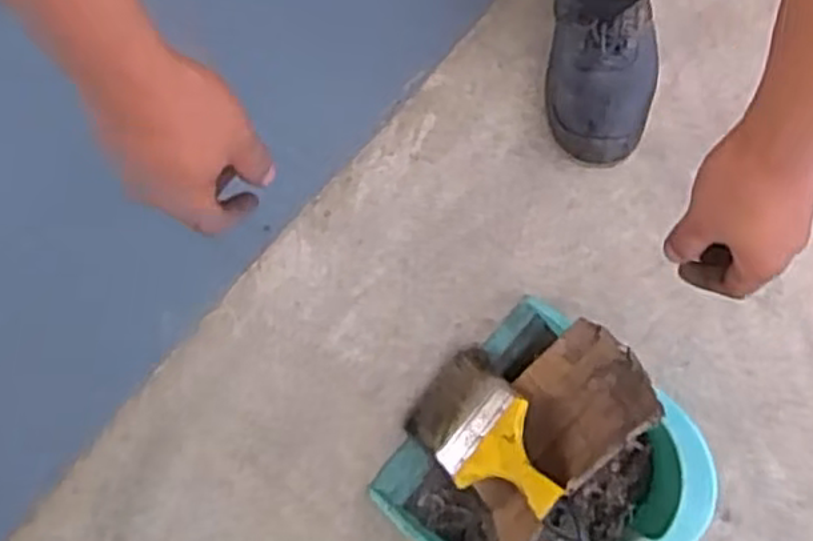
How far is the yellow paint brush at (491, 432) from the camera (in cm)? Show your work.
Edges: (432, 378), (551, 509)
True span across the view ~ 16.3 cm
Span in pixels = sqrt((551 - 432)**2 + (509 - 378)**2) = 177 px
Focal length ~ 870 px
Depth = focal length * true span / span in pixels = 870 * 16.3 / 177 = 80.1 cm
